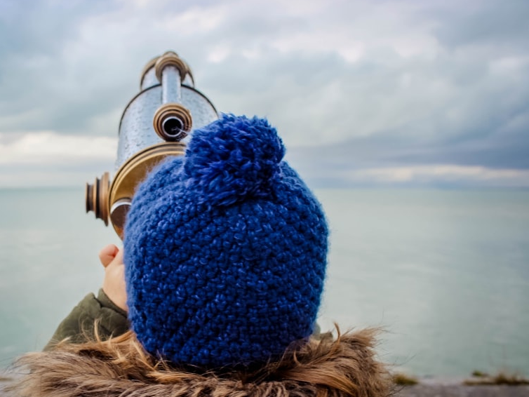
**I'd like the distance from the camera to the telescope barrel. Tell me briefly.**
About 100.0 centimetres from the camera.

